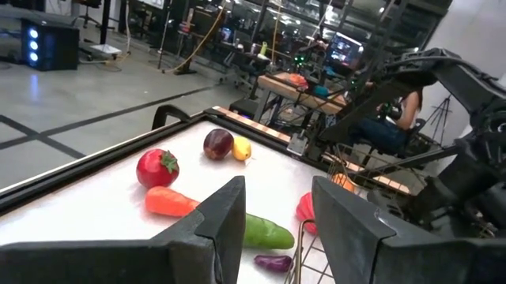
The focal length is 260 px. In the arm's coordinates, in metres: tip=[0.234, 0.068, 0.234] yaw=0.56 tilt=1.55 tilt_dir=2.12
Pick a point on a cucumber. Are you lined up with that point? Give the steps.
Cucumber: pixel (266, 236)
Going straight down, the gripper lands: below the image
Error right in the image: about 0.075 m
Error up in the image: about 0.210 m
Image right, in the arm's axes = (cos(yaw), sin(yaw)) = (cos(0.56), sin(0.56)) = (0.847, 0.531)
Image up, in the arm's axes = (-sin(yaw), cos(yaw)) = (-0.531, 0.847)
Move = error right * image right + error up * image up = 0.075 * (0.847, 0.531) + 0.210 * (-0.531, 0.847) = (-0.048, 0.218) m
New position = tip + move = (0.234, 0.068) + (-0.048, 0.218) = (0.186, 0.286) m
Distance to move = sqrt((-0.048)^2 + 0.218^2) = 0.223 m
Lined up (within 0.02 m)? 0.223 >= 0.02, so no
